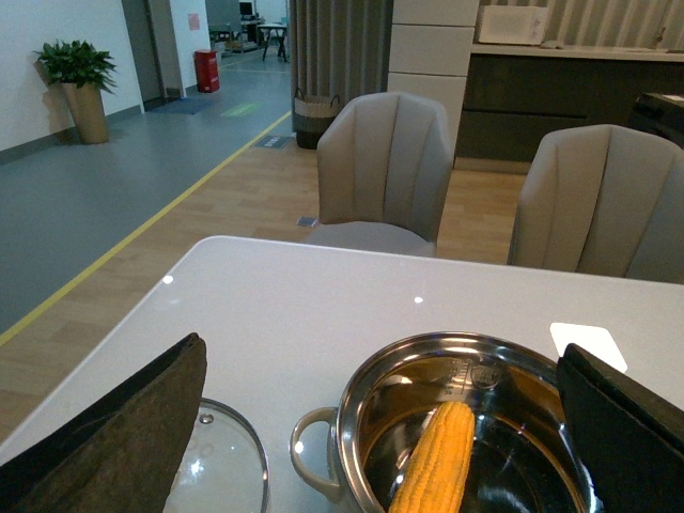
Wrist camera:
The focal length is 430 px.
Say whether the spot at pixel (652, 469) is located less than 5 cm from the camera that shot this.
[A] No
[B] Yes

[A] No

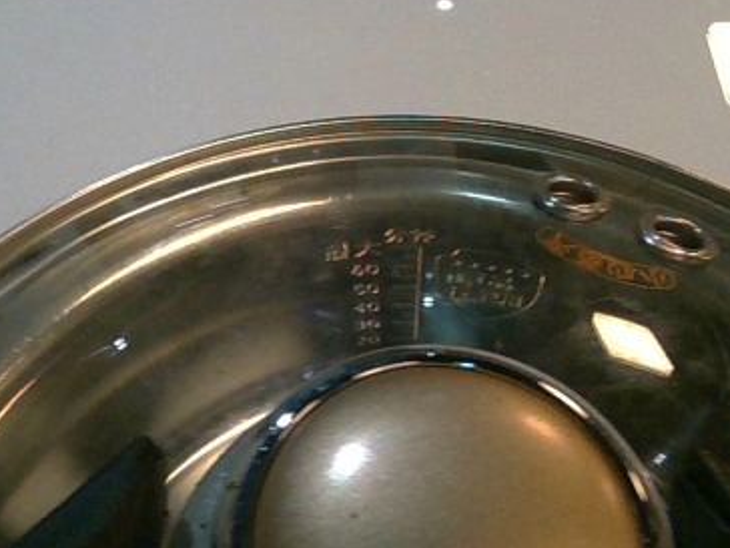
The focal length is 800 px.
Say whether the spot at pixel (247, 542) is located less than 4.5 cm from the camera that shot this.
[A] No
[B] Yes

[A] No

